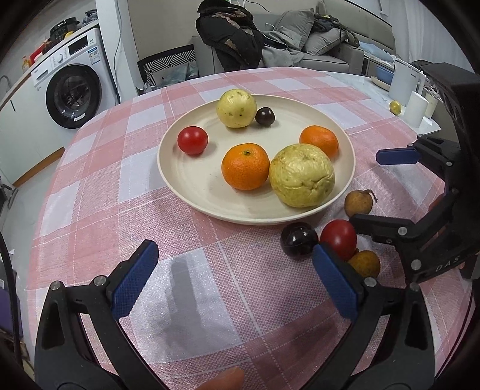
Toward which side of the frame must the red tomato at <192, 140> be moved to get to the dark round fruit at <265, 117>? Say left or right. Right.
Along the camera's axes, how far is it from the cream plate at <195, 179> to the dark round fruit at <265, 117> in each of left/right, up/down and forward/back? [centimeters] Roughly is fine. Right: 7 cm / up: 8 cm / forward: 4 cm.
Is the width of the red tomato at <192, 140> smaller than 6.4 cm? Yes.
